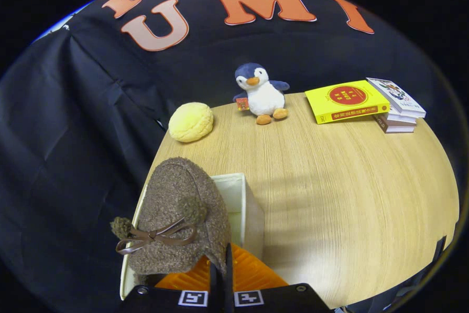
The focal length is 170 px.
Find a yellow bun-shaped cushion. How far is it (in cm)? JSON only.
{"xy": [190, 122], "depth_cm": 52.6}
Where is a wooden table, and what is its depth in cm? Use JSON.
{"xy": [351, 189], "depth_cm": 30.9}
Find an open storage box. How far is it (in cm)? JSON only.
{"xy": [247, 211], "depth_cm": 21.8}
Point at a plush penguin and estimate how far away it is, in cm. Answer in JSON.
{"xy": [261, 93], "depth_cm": 45.3}
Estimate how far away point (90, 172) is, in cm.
64.6
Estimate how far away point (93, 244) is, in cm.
56.2
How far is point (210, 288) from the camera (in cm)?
7.7
